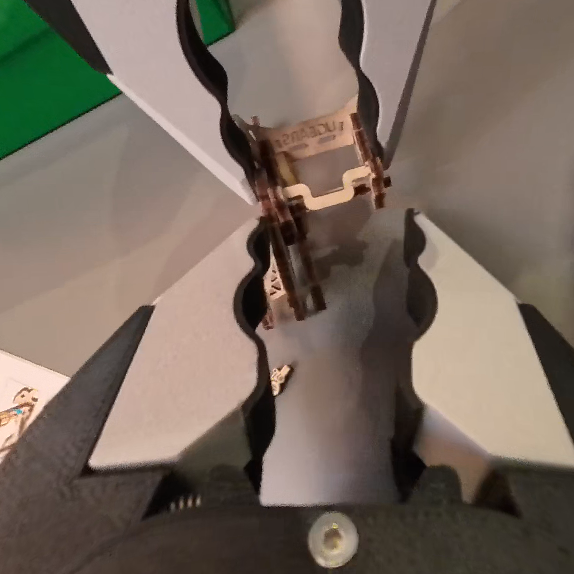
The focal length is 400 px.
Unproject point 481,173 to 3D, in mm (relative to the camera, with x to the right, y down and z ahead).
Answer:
(79, -46, 150)

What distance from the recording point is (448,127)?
0.526ft

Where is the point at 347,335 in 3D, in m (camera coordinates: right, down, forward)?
(0.026, 0.019, 0.159)

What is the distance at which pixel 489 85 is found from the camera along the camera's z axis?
15.7 cm

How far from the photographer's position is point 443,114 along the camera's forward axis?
0.163 m

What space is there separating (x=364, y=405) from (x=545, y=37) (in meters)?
0.170

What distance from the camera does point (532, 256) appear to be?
5.35 inches

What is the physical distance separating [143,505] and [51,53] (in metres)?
0.239

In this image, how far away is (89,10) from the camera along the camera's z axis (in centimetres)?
8.6

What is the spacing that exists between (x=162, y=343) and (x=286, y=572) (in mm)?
50

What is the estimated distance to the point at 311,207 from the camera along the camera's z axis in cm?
12.8

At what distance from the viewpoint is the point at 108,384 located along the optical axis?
79mm

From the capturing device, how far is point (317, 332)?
0.165 metres

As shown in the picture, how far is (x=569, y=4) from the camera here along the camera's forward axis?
14.9cm

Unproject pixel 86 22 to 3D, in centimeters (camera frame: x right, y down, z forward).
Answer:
(-4.2, -5.7, 8.8)
